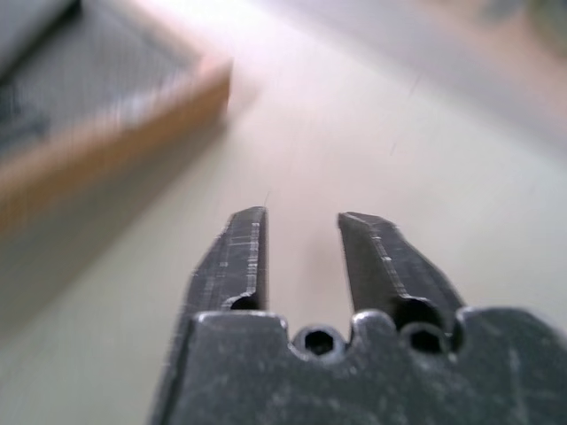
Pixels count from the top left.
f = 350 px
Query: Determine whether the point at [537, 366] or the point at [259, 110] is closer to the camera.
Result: The point at [537, 366].
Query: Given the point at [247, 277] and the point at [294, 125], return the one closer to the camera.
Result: The point at [247, 277].
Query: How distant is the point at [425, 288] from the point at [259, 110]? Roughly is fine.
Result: 14 centimetres.
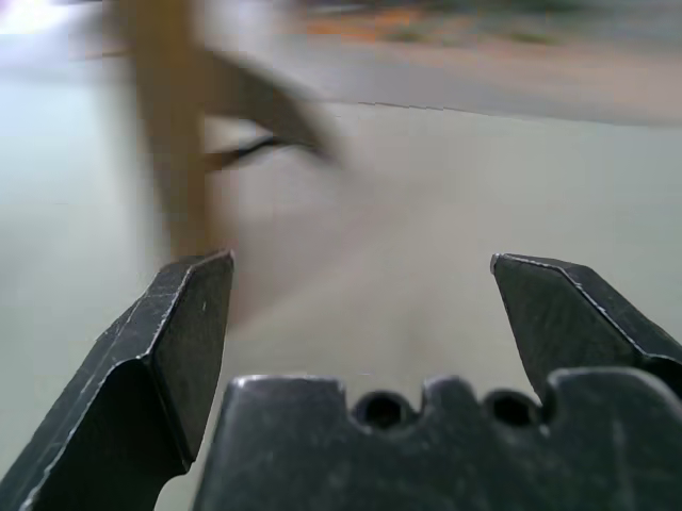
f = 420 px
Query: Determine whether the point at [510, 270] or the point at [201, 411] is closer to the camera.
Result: The point at [201, 411].
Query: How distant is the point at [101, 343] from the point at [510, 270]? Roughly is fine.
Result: 8 centimetres.
